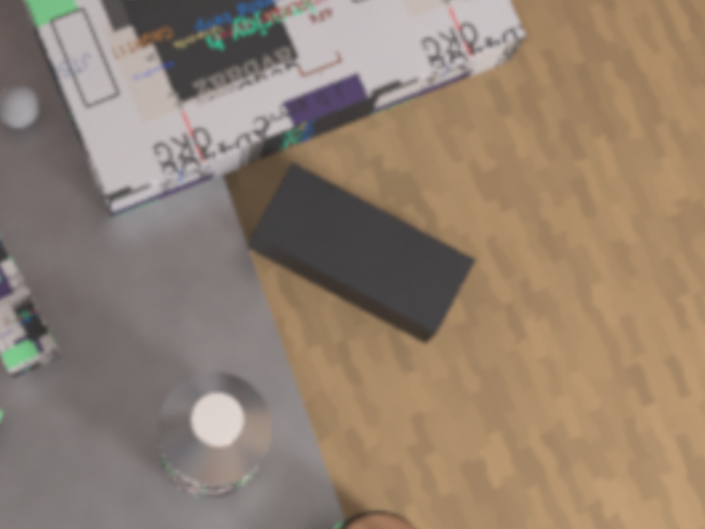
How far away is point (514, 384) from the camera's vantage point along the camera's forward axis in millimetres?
1242

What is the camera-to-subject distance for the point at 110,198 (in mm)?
1179

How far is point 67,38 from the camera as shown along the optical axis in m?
1.20

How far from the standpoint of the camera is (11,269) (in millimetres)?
1172

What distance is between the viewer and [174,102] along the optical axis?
119.6 cm

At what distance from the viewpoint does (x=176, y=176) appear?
1195mm

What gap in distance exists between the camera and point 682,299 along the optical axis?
4.153 ft

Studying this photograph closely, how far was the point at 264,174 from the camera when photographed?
4.107ft
